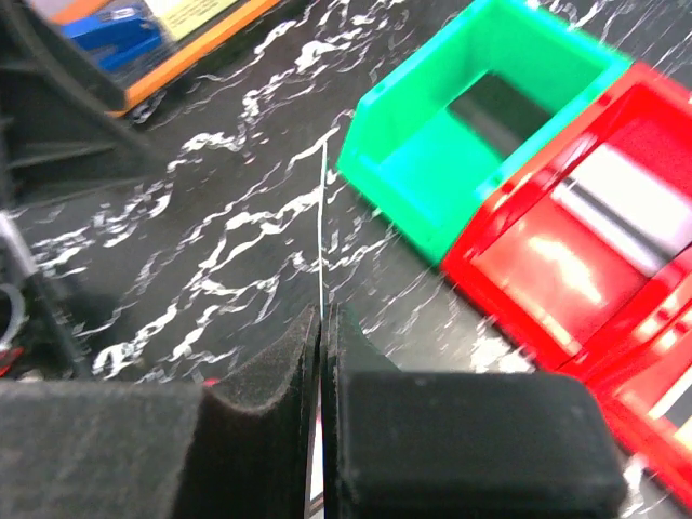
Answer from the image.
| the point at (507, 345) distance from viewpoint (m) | 0.317 |
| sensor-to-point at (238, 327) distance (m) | 0.366 |
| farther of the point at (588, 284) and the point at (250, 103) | point at (250, 103) |
